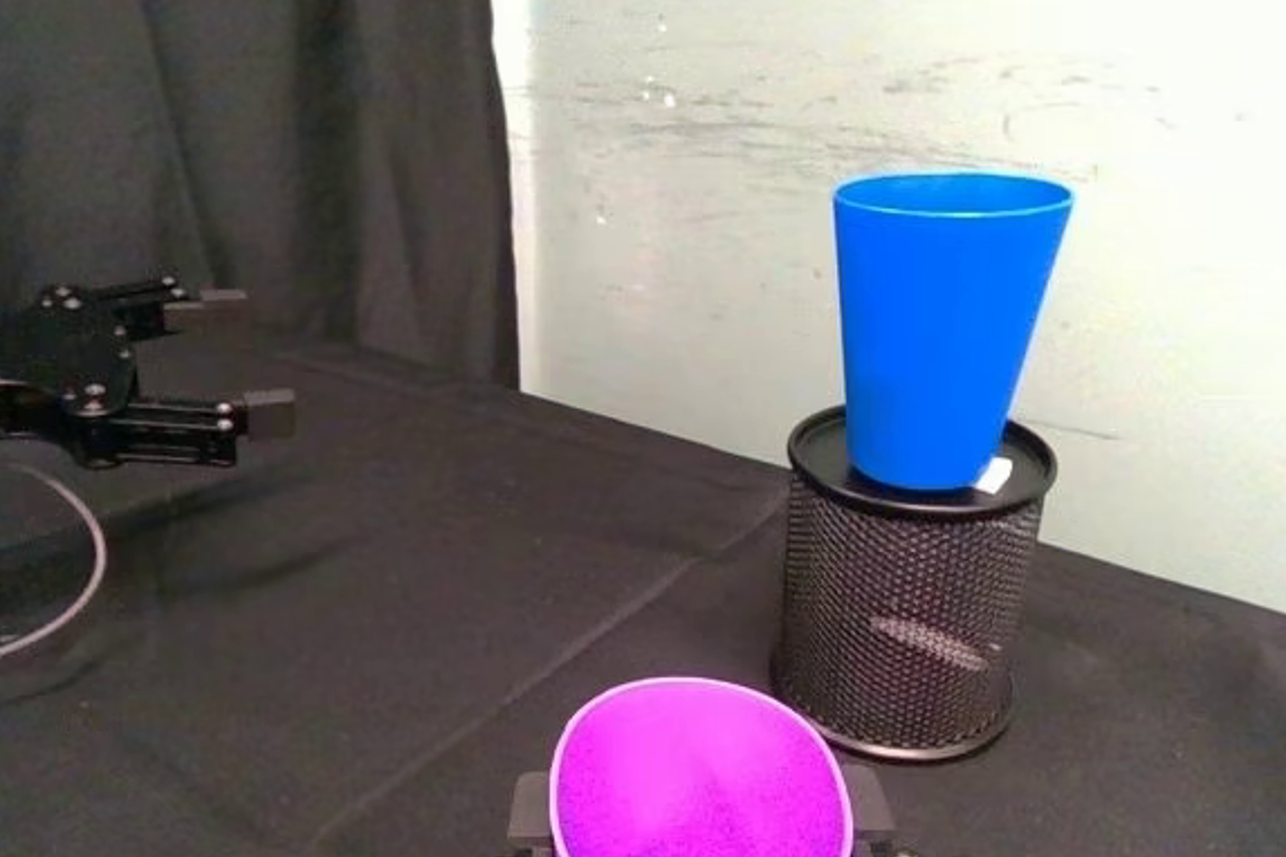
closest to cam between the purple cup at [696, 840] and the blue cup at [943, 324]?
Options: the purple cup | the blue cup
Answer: the purple cup
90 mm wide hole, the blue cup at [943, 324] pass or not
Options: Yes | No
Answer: Yes
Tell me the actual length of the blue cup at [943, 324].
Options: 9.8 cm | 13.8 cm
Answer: 9.8 cm
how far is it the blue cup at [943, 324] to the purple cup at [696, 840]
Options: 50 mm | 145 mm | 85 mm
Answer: 145 mm
